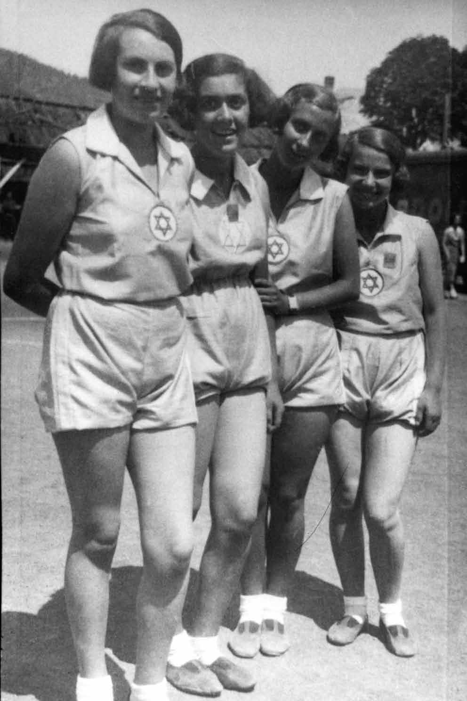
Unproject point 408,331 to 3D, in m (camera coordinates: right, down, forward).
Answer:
(0.65, -0.07, 3.67)

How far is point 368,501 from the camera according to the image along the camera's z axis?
3.61 meters

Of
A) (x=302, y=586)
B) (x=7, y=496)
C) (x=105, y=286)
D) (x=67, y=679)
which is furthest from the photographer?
(x=7, y=496)

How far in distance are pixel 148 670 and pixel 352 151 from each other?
1926 mm

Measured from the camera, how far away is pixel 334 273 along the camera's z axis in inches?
137

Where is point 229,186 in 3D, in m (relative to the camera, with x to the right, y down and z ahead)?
(-0.01, -0.52, 3.13)

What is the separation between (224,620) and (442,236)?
48.3ft

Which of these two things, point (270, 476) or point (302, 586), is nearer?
point (270, 476)

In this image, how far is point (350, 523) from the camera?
3.76 m

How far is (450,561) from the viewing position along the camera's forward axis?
451cm

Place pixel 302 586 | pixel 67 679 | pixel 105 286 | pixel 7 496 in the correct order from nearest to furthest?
pixel 105 286 → pixel 67 679 → pixel 302 586 → pixel 7 496

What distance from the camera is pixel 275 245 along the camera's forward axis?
11.2 feet

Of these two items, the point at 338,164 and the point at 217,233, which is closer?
the point at 217,233

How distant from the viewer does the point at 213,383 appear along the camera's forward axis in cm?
306

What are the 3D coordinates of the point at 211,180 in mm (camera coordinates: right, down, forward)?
(-69, -533, 3076)

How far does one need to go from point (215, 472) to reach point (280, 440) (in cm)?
43

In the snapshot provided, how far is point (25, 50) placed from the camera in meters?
2.71

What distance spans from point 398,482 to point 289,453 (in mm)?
434

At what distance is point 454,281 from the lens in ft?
61.1

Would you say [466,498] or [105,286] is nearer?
[105,286]

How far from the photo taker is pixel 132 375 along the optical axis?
2.68 m

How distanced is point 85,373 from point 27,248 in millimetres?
375

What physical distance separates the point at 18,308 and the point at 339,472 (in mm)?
10226
